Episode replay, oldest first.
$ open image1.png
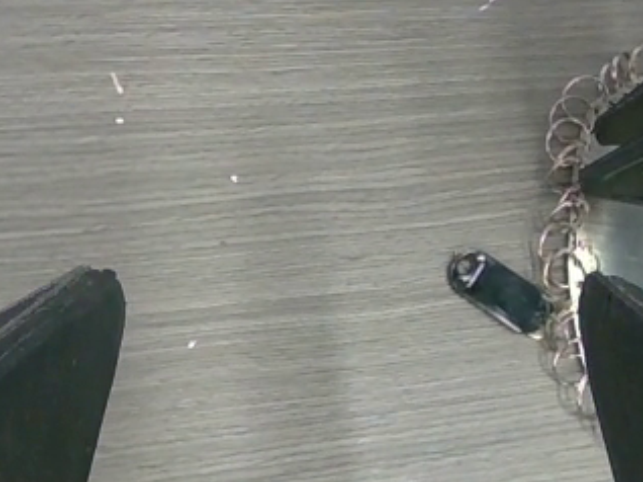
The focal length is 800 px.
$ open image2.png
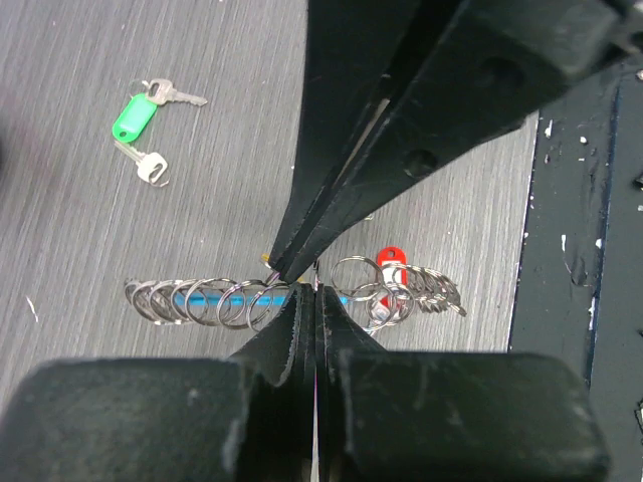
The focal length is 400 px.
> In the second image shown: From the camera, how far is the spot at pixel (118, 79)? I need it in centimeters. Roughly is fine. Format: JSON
{"result_cm": 34}
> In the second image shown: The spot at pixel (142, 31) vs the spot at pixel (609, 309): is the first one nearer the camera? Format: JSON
{"result": false}
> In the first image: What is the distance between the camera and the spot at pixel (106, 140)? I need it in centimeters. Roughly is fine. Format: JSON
{"result_cm": 34}
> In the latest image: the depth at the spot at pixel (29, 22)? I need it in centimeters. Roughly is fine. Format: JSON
{"result_cm": 36}
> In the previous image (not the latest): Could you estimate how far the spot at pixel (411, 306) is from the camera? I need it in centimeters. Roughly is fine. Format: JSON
{"result_cm": 34}
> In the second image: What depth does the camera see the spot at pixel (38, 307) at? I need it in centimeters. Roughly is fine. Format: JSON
{"result_cm": 31}
